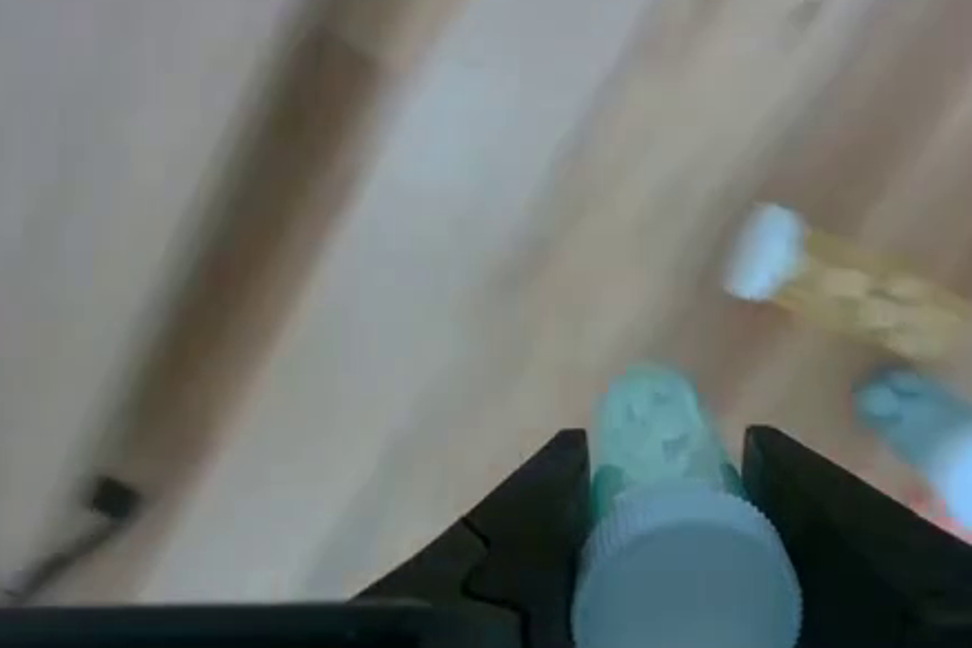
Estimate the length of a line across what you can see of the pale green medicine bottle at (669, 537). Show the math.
Actual size ≈ 2.0 cm
Endpoints: (594, 530), (784, 550)
Size in the image = √((784 - 594)² + (550 - 530)²) = 191 px
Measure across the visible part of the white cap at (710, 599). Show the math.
Actual size ≈ 2.3 cm
Endpoints: (573, 599), (800, 599)
Size in the image = 800 - 573 = 227 px
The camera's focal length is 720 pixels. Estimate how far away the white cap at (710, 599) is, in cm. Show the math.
Depth = focal length · actual size / size in the image = 720 · 2.3 / 227 = 7.3 cm
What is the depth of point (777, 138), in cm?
20.4
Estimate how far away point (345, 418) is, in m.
0.221
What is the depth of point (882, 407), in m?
0.208
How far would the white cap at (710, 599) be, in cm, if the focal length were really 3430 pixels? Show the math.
Depth = focal length · actual size / size in the image = 3430 · 2.3 / 227 = 34.8 cm
